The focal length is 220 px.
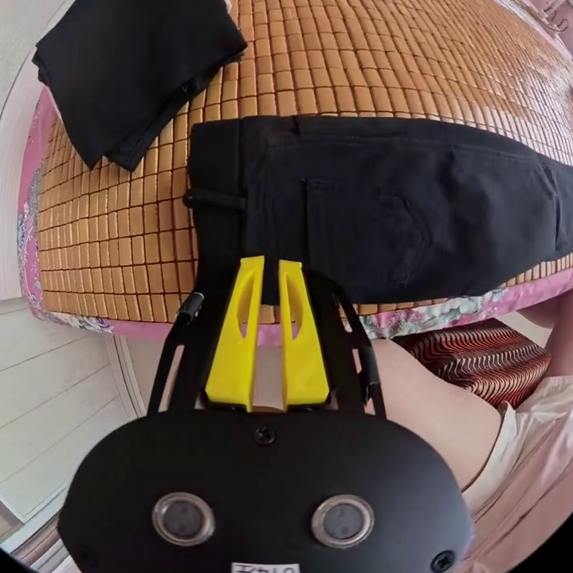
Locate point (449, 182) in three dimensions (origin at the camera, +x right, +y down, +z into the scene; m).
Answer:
(0.201, -0.119, 0.212)

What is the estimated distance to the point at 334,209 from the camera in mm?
225

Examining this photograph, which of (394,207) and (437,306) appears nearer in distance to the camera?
(394,207)

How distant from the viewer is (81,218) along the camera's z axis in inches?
10.62

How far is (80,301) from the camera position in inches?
11.61

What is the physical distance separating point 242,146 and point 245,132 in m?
0.018

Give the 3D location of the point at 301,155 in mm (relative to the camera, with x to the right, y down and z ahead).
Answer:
(18, -143, 218)

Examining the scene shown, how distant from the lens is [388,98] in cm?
21.8

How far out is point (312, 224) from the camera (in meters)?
0.230

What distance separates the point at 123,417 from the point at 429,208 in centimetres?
149.5

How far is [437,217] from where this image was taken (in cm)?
22.7

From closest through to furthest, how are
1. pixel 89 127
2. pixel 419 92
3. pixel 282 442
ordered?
pixel 282 442 → pixel 89 127 → pixel 419 92

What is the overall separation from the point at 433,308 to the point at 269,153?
0.942ft

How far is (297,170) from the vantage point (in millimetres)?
221

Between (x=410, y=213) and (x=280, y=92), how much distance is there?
229mm

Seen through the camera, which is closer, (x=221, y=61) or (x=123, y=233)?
(x=221, y=61)

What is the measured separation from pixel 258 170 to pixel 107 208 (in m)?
0.257

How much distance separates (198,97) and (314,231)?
0.845ft

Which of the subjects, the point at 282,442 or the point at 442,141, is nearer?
the point at 282,442

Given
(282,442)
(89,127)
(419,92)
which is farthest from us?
(419,92)

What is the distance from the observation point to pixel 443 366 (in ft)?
1.237

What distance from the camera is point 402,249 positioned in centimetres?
22.8

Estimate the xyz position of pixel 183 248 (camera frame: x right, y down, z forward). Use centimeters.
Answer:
(-13.3, -4.8, 26.8)
